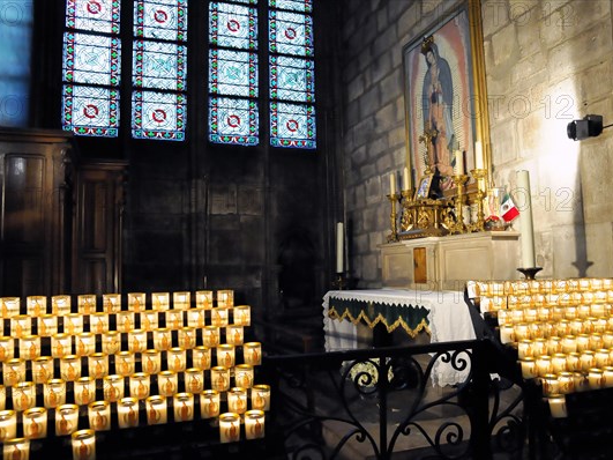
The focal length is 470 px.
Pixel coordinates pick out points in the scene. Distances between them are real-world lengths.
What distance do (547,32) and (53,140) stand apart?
436 cm

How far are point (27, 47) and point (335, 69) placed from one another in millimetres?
4759

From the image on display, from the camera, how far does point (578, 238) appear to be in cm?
370

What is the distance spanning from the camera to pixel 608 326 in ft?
7.91

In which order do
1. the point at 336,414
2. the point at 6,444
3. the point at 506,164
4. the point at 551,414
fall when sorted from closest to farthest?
the point at 6,444
the point at 551,414
the point at 336,414
the point at 506,164

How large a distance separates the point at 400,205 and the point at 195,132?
3435mm

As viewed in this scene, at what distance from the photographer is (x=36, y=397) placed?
186 cm

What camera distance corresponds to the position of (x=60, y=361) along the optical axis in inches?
76.1

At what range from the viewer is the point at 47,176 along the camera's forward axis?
403 centimetres

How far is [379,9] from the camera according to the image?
7170mm

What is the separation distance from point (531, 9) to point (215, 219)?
201 inches

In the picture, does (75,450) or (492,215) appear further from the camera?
(492,215)

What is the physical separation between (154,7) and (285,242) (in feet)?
14.3

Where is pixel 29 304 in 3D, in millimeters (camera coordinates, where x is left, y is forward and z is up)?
(1243, 2087, -334)

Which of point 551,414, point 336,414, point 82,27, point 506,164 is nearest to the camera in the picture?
point 551,414

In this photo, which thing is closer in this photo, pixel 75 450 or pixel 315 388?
pixel 75 450

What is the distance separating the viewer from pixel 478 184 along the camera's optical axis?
4.46 metres

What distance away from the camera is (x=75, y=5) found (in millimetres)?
7200

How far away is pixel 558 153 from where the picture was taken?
391 cm

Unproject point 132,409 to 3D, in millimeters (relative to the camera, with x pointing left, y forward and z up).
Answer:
(681, 1825, -701)

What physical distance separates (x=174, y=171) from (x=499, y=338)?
6.07m

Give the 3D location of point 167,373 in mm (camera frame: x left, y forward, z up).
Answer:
(584, 1971, -606)

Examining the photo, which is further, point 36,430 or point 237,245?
point 237,245
